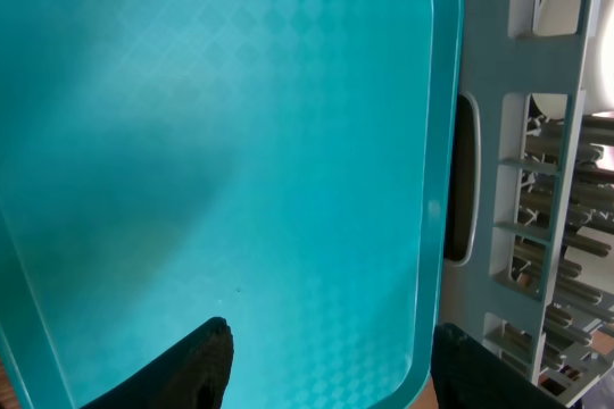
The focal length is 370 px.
1. What side-to-side motion aligns the claw with the teal tray seen at x=209, y=147?
[A] right by 70 millimetres
[B] left by 70 millimetres
[B] left by 70 millimetres
2. Seen from my wrist camera, is the teal tray seen at x=209, y=147 above or below my line, and how far?
Up by 9 millimetres
3. Robot self-check: advance 100 millimetres in gripper direction; still short of the teal tray seen at x=209, y=147?
[A] Yes
[B] No
[A] Yes
